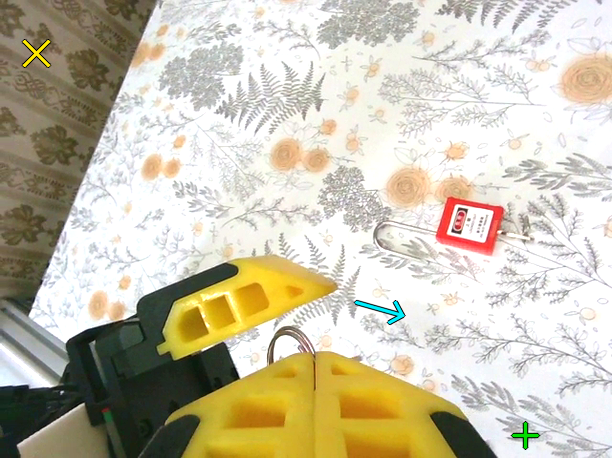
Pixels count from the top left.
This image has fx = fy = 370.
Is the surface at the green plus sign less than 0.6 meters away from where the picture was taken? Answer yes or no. yes
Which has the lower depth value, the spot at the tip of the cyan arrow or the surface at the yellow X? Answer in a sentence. Of the surface at the yellow X and the spot at the tip of the cyan arrow, the one nearer the lens is the spot at the tip of the cyan arrow.
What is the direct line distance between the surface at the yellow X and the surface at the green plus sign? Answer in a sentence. The segment joining the surface at the yellow X and the surface at the green plus sign has a length of 0.771 meters.
